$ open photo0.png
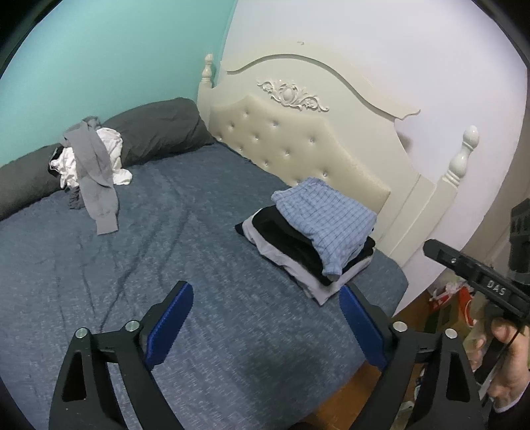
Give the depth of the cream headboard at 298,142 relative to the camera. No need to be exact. 763 millimetres
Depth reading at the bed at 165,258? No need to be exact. 510 millimetres
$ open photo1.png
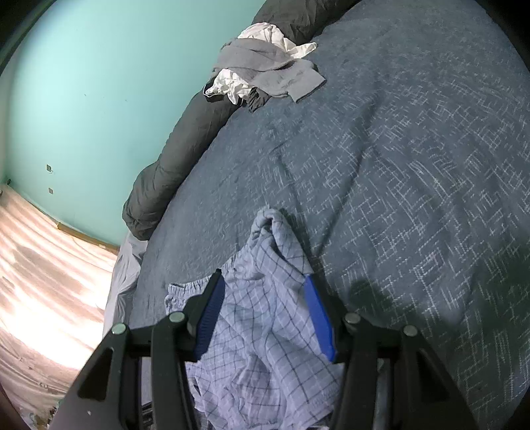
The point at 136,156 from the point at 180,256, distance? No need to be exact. 1029 millimetres
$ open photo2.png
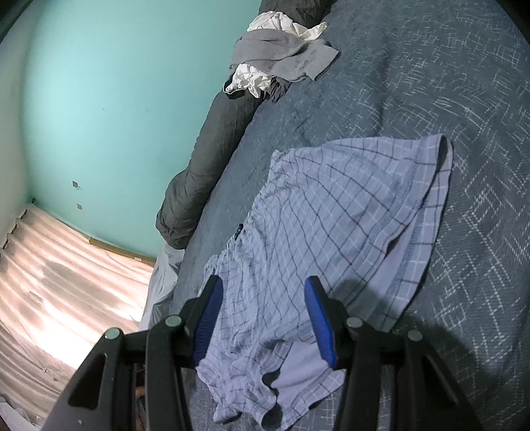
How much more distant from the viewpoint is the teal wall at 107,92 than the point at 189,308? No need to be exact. 805 millimetres
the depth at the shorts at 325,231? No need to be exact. 151 millimetres
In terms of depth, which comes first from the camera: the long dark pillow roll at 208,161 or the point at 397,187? the point at 397,187
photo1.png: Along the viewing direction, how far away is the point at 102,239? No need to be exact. 1626 millimetres
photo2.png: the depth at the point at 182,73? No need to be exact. 891 millimetres
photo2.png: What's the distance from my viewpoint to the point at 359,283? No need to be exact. 116 millimetres
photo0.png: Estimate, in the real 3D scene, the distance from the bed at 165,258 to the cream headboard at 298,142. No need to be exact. 635 millimetres
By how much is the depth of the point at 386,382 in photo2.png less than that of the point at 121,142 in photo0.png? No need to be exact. 640 millimetres
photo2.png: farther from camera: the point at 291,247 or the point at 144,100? the point at 144,100
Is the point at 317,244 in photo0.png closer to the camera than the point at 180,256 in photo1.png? yes
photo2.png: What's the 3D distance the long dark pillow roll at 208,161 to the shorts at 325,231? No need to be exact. 830 millimetres
